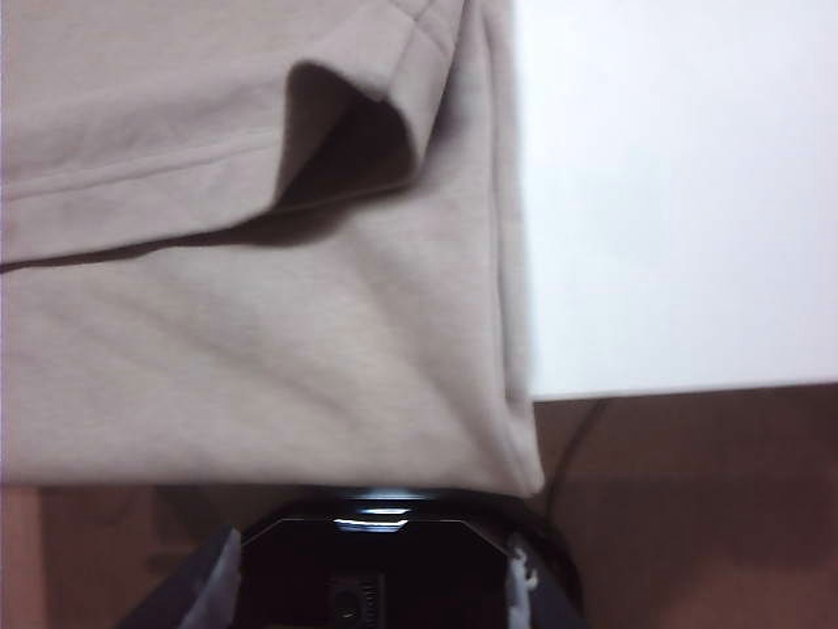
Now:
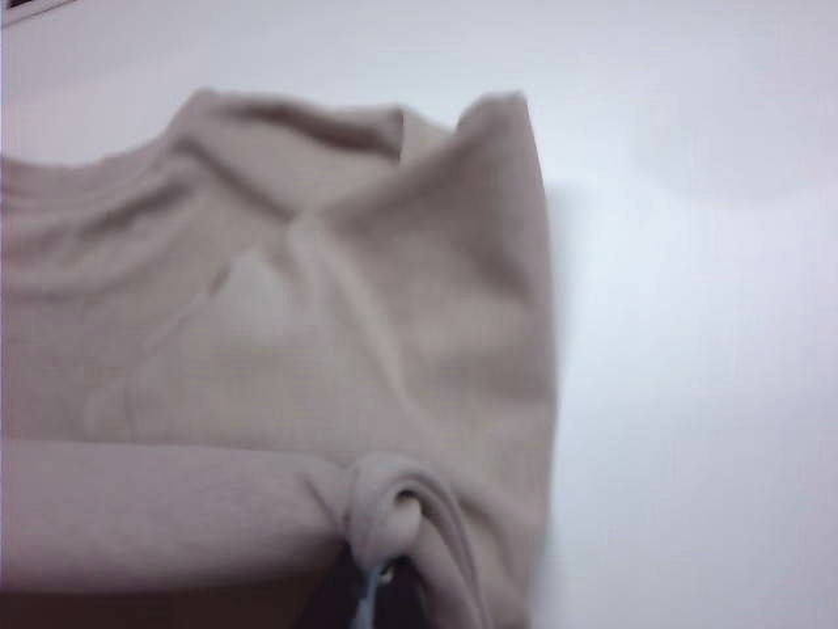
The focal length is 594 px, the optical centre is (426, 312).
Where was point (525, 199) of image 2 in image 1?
out of view
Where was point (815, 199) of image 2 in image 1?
out of view
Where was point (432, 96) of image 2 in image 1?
out of view
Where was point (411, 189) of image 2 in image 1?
out of view
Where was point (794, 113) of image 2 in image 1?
out of view
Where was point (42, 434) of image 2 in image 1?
out of view
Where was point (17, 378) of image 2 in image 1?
out of view
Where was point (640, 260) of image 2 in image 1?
out of view
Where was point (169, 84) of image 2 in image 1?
out of view
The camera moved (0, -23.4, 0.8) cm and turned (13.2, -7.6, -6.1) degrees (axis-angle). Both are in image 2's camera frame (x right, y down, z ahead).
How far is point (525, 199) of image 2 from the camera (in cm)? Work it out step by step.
In image 1: out of view, so can't triangulate
Estimated depth ≈ 20.4 cm
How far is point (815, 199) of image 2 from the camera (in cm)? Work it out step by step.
In image 1: out of view, so can't triangulate
Estimated depth ≈ 19.7 cm
